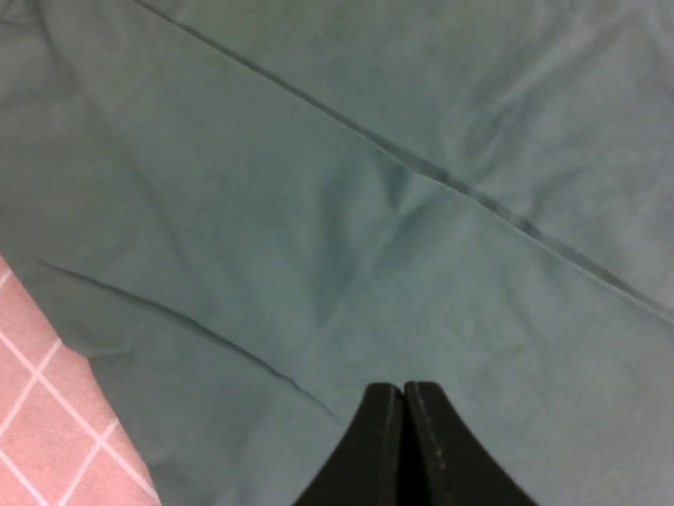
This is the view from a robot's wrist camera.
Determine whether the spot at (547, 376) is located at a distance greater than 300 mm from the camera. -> No.
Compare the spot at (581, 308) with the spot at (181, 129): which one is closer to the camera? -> spot at (581, 308)
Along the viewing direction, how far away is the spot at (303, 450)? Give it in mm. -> 254
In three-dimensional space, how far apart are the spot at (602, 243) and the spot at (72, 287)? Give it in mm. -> 235
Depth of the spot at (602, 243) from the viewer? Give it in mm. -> 231
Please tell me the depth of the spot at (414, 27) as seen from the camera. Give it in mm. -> 277
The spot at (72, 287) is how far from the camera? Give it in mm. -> 308
